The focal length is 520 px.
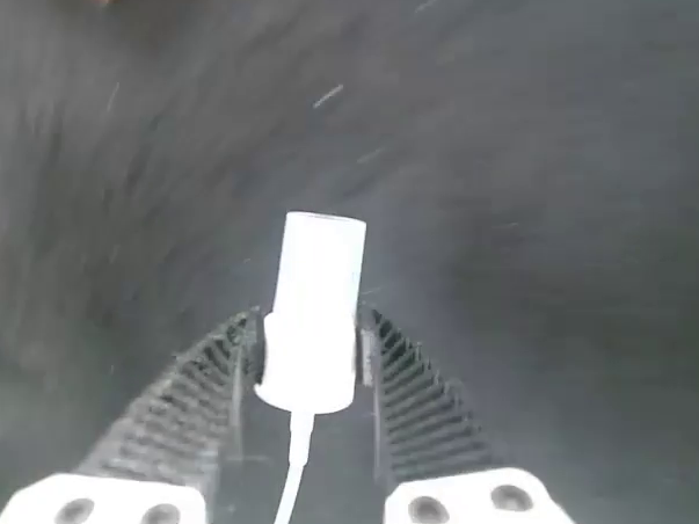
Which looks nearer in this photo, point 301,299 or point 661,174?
point 301,299

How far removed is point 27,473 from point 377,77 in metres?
0.206

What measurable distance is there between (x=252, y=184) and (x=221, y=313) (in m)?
0.050

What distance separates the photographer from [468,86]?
0.184 meters

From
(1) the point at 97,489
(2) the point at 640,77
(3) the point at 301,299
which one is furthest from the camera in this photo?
(2) the point at 640,77

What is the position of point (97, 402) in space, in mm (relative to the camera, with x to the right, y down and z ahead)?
(-98, 55, 204)

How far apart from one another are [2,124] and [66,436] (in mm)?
124

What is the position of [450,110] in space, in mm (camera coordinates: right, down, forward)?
(35, -53, 185)

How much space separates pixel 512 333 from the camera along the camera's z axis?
0.620 ft

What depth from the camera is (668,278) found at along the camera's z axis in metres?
0.183

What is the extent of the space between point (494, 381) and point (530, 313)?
0.028 metres

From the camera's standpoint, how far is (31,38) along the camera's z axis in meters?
0.197

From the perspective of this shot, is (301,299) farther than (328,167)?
No

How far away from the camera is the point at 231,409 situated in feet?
0.325

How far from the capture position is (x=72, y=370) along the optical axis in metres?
0.204

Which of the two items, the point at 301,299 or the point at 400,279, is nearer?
the point at 301,299

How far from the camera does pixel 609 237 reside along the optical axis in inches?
7.25

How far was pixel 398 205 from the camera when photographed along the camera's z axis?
0.621 feet

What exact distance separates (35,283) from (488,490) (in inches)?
7.53

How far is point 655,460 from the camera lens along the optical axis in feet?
0.616

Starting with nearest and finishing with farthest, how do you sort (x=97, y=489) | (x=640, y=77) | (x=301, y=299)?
(x=97, y=489)
(x=301, y=299)
(x=640, y=77)

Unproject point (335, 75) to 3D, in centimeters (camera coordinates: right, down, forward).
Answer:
(-0.5, -6.7, 18.8)

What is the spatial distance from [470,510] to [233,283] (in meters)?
0.137
